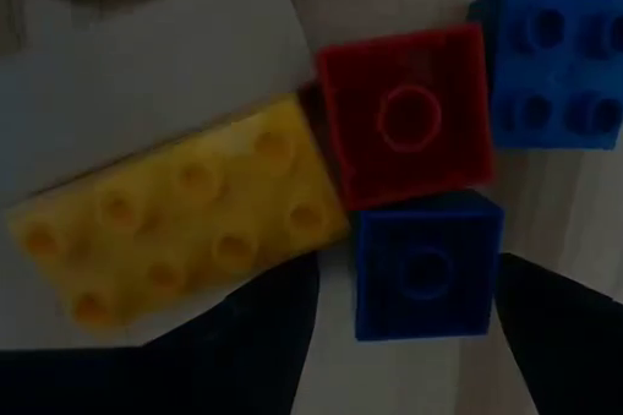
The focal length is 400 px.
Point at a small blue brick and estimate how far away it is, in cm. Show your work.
Position in the image: (424, 269)
Edge pixels: (355, 267), (496, 264)
Size in the image = sqrt((496 - 355)**2 + (267 - 264)**2) = 141 px
Physical size ~ 3.2 cm
Distance from the camera = focal length * physical size / size in the image = 400 * 3.2 / 141 = 9.1 cm
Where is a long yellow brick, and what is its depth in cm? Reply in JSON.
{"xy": [179, 213], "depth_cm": 8.1}
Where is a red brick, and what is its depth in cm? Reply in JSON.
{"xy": [405, 112], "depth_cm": 7.9}
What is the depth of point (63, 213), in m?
0.078
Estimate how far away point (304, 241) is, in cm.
8.6
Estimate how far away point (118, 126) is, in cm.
7.8
